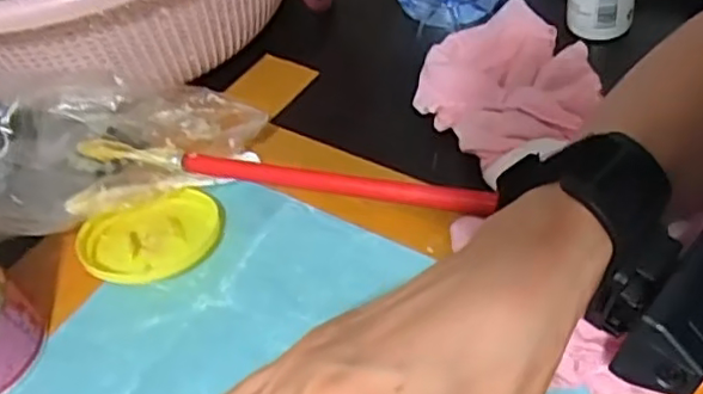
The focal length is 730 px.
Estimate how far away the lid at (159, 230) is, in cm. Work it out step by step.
Edges: (79, 261), (224, 217)
True span ~ 7.5 cm
Span in the image = sqrt((224 - 79)**2 + (261 - 217)**2) = 152 px
Depth = focal length * true span / span in the image = 730 * 7.5 / 152 = 36.0 cm
